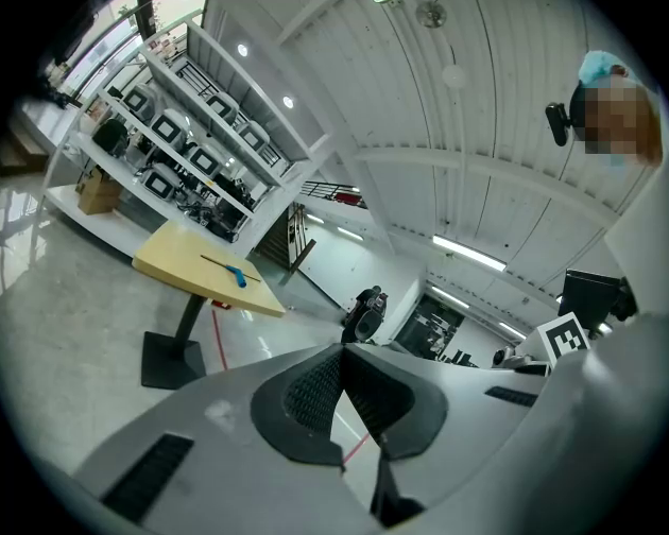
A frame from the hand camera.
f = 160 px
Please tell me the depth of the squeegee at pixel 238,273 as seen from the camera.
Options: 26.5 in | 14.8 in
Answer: 26.5 in
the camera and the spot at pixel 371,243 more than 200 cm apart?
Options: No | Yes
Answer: Yes
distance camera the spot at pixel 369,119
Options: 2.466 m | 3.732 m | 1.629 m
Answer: 1.629 m
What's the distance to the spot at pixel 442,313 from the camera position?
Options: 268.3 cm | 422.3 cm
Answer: 422.3 cm
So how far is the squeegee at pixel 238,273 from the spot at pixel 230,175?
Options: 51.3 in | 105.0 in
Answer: 51.3 in
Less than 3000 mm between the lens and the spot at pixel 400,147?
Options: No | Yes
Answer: Yes
